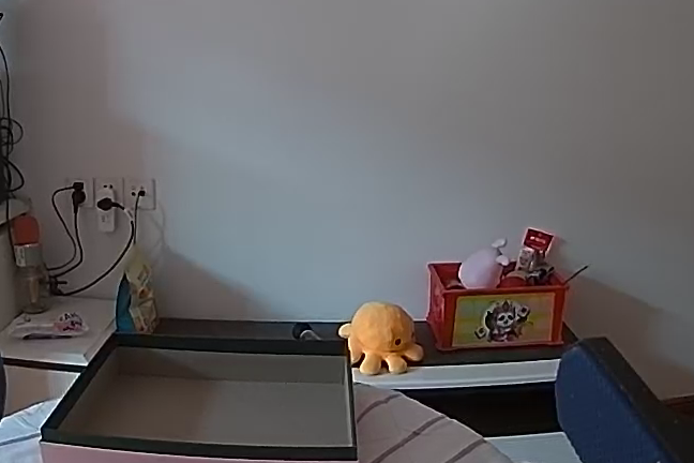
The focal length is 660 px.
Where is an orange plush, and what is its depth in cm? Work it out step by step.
Pixel: (380, 333)
Endpoints: (366, 303), (394, 372)
Span in pixels = √((394 - 366)² + (372 - 303)²) = 74 px
Actual span ≈ 17.2 cm
Depth = focal length × actual span / span in pixels = 660 × 17.2 / 74 = 153.4 cm
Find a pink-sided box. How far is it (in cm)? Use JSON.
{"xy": [190, 416], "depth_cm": 66.0}
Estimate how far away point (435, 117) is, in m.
1.674
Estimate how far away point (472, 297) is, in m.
1.507
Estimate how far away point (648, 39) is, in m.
1.617
